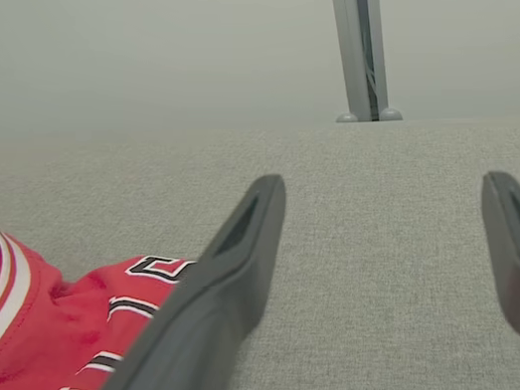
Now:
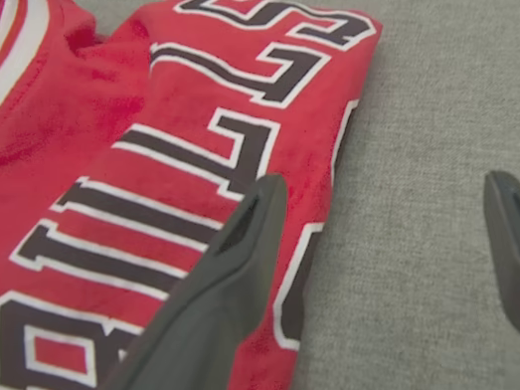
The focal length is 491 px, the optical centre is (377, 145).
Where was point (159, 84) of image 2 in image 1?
[117, 324]
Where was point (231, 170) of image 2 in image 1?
hidden
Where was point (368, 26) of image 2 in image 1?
hidden
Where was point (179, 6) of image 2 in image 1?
[129, 269]
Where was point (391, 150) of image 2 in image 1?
[262, 356]
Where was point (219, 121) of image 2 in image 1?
hidden
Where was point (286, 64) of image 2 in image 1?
hidden
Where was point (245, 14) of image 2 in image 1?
[172, 272]
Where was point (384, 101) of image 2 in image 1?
[260, 323]
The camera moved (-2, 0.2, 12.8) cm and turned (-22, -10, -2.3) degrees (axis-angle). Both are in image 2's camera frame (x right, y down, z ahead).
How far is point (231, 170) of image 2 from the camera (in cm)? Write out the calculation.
Same point in image 1: hidden, so can't triangulate
Depth ≈ 14.0 cm
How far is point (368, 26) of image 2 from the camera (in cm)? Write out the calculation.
Same point in image 1: hidden, so can't triangulate
Depth ≈ 18.1 cm
